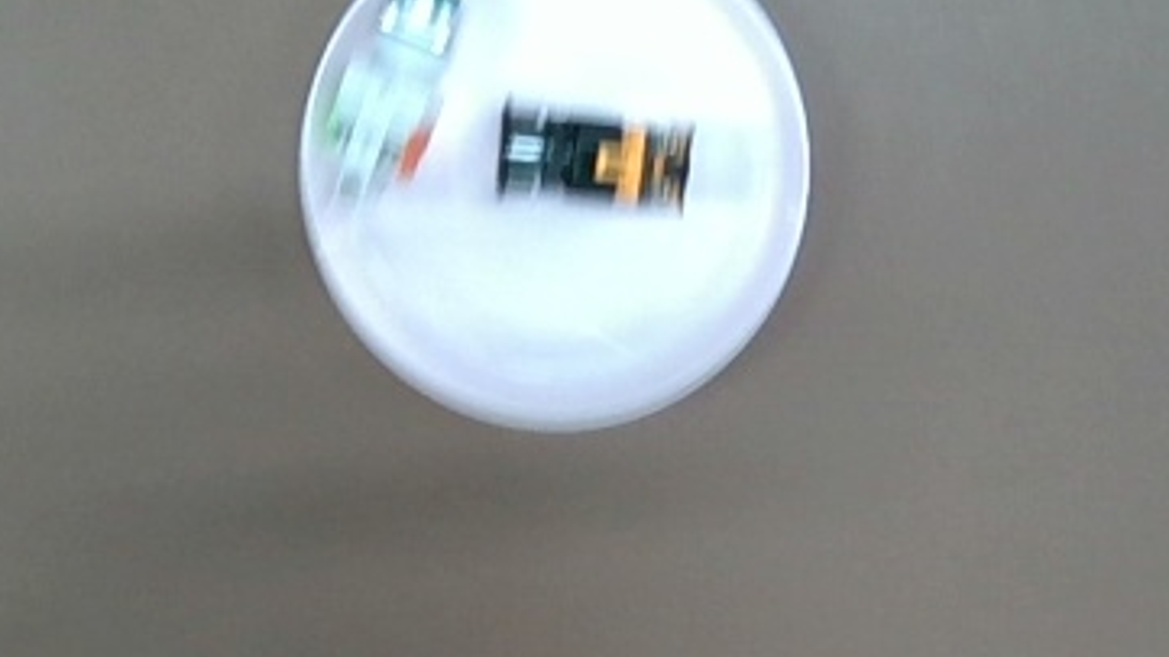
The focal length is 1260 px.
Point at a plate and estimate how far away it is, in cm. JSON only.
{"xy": [558, 309], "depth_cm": 48.2}
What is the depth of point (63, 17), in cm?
45.9
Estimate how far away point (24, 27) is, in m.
0.461
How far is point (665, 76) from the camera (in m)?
0.455
